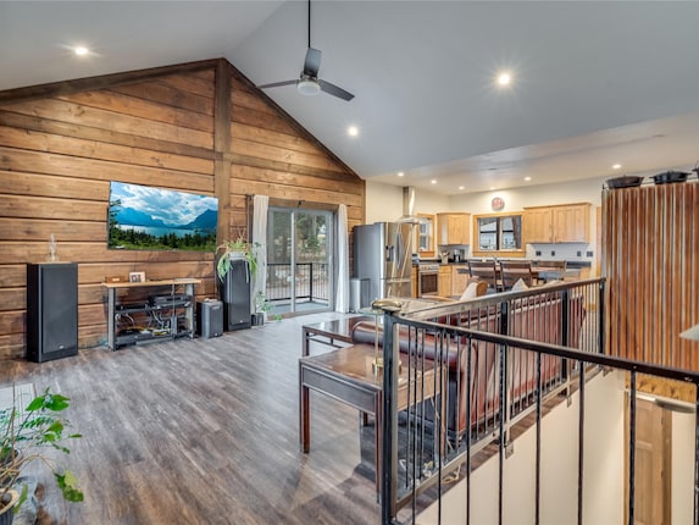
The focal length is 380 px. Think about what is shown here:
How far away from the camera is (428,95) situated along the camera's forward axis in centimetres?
543

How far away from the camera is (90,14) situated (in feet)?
11.2

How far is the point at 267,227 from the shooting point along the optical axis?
699 cm

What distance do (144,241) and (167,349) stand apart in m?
1.60

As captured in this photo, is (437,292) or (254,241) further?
(437,292)

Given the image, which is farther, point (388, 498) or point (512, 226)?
point (512, 226)

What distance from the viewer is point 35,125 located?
4.56 m

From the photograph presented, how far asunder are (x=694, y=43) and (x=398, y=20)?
9.74ft

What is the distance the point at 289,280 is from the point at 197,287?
1.89 metres

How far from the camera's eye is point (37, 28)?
10.8ft

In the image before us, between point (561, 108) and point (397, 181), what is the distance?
4.08 m

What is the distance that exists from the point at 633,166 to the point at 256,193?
6801 mm

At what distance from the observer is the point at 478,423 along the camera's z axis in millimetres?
2411

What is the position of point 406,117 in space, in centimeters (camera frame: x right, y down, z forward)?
(90, -229, 600)

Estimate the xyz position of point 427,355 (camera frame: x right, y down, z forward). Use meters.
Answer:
(0.53, 0.64, 2.59)

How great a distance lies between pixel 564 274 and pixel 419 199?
166 inches

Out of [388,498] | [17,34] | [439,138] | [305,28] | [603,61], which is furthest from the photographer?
[439,138]

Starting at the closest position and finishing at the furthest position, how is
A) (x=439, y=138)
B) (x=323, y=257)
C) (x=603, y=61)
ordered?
(x=603, y=61) → (x=439, y=138) → (x=323, y=257)

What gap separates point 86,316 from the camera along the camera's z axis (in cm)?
496

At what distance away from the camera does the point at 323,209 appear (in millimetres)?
7747

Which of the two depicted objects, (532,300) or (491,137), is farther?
(491,137)

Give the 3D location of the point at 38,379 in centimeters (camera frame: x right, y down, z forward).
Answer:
(-312, 117, 374)

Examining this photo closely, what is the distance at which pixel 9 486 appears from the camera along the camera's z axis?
1.55 meters
